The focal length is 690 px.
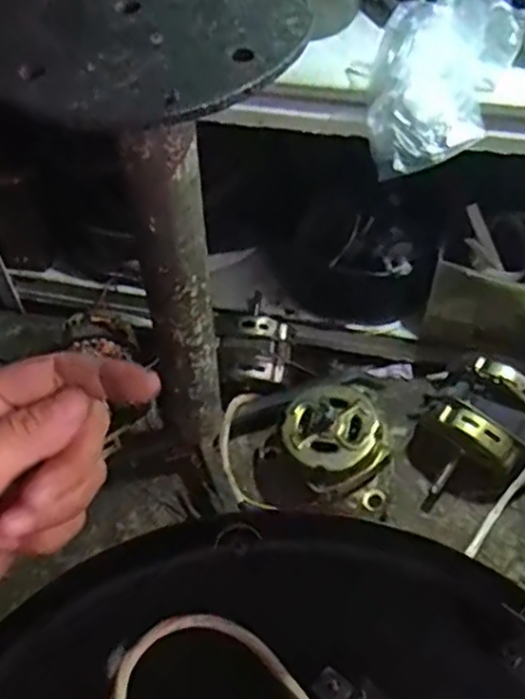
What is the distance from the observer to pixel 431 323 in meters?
0.84

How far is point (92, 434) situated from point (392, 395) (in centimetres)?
69.7

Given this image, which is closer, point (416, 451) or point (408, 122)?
point (408, 122)

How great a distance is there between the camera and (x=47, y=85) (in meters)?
0.40

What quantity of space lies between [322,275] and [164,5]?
51.9cm

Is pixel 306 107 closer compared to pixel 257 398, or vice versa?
pixel 306 107

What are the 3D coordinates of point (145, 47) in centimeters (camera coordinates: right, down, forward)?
(-6.8, -17.5, 39.9)

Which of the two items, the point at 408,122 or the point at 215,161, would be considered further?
the point at 215,161

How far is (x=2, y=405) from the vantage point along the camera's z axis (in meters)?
0.25

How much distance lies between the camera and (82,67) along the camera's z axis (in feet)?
1.28

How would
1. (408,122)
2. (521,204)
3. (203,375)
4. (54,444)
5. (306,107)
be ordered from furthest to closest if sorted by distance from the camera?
(521,204) > (203,375) > (306,107) > (408,122) > (54,444)

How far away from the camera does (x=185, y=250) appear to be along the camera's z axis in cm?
55.6

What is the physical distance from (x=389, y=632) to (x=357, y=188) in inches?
24.44

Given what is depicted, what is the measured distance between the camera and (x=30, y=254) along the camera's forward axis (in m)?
0.99

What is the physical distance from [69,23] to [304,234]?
1.655 ft

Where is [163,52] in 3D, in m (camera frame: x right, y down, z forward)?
(-0.058, -0.175, 0.405)

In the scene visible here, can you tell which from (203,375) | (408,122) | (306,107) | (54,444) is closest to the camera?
(54,444)

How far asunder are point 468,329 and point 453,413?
0.11m

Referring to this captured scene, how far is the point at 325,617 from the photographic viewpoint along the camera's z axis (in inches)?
11.91

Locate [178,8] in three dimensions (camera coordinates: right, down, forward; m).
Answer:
(-0.052, -0.209, 0.422)

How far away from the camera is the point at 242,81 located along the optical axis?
376 mm

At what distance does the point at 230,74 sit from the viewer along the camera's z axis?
387 millimetres

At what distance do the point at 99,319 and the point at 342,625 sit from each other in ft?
2.11
